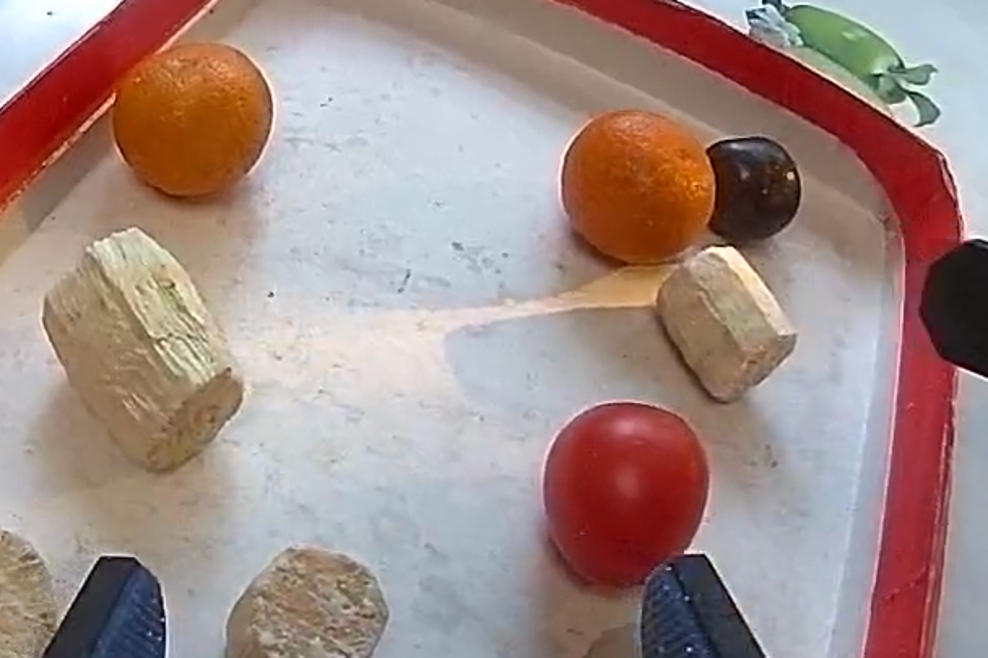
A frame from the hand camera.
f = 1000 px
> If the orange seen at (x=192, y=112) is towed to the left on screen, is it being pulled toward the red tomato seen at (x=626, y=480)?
no
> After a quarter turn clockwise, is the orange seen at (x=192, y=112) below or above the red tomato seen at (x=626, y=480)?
above
